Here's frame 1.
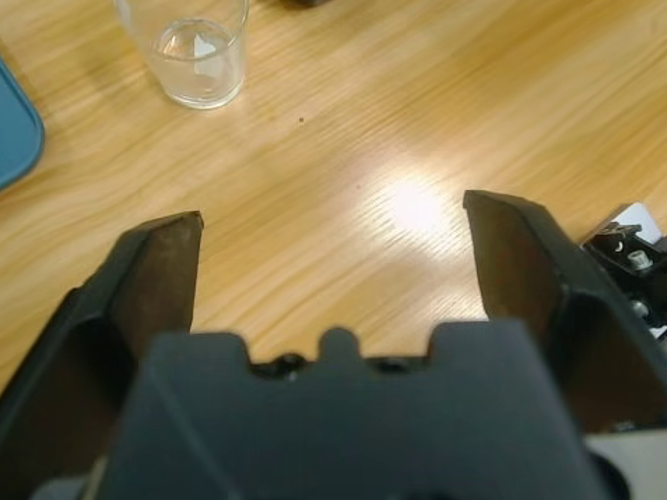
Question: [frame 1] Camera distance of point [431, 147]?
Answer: 34.1 cm

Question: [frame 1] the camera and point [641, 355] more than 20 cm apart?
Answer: no

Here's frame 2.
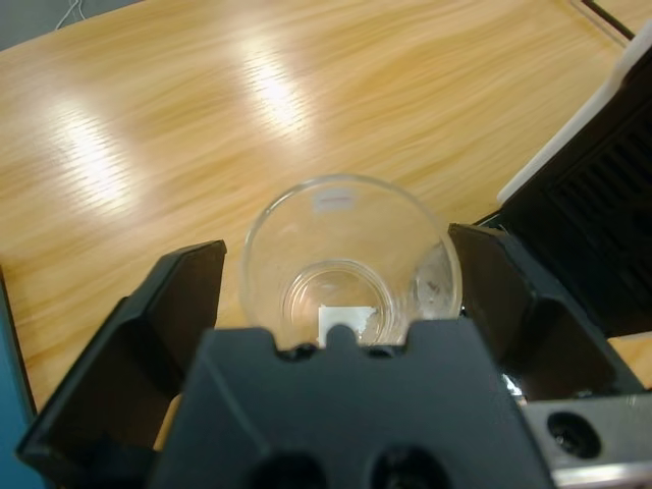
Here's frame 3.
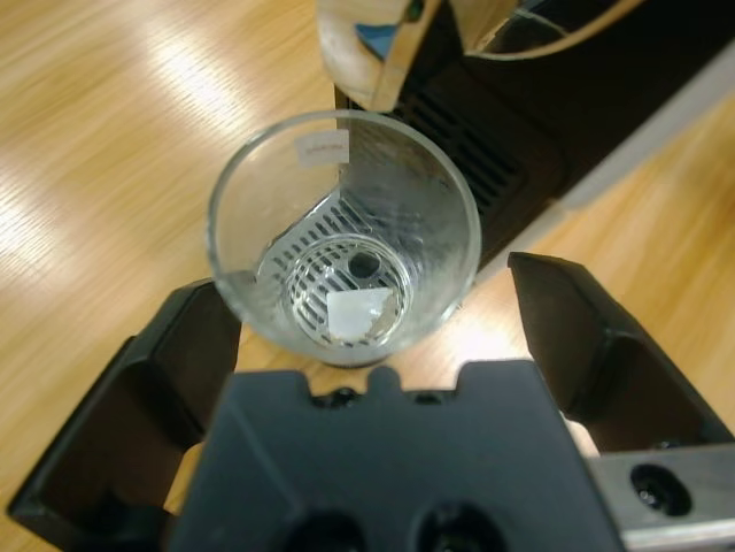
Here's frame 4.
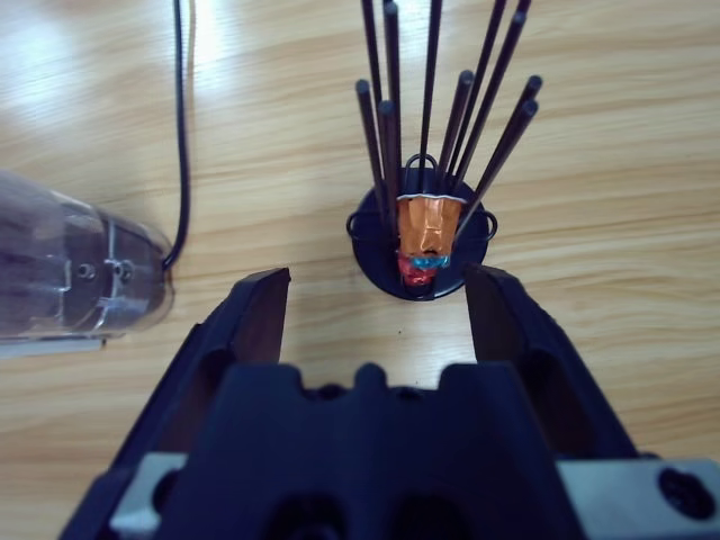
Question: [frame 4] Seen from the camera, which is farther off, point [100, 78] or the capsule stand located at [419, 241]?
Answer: point [100, 78]

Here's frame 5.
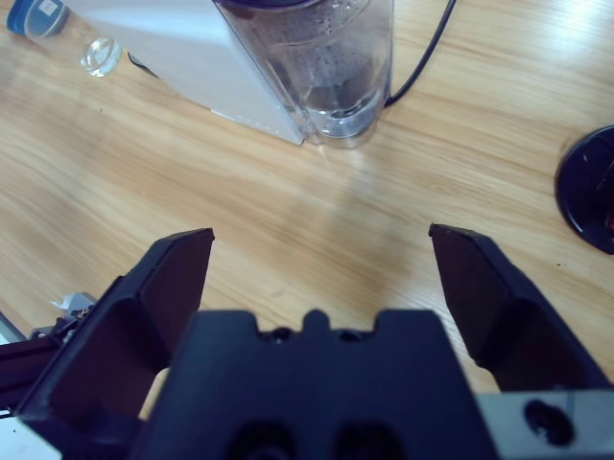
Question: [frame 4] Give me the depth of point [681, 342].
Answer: 24.8 cm

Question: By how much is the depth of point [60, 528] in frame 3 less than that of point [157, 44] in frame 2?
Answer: 18.8 cm

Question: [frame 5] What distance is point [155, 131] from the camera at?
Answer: 35.0 cm

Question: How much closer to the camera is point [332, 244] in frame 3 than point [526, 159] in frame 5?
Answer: 7.5 cm

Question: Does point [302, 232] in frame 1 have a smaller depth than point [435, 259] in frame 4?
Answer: no

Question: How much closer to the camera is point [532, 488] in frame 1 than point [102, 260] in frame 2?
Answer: 13.5 cm

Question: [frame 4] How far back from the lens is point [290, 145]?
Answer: 29.6 cm

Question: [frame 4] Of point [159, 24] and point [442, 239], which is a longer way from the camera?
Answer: point [159, 24]

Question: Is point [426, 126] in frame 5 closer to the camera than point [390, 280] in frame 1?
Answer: yes

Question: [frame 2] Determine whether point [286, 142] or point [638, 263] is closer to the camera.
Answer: point [638, 263]

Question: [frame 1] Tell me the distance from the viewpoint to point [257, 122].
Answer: 31.5 cm

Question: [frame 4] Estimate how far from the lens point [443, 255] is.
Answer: 15.7 cm

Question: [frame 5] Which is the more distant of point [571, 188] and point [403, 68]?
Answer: point [403, 68]

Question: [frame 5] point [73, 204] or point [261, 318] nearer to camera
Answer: point [261, 318]

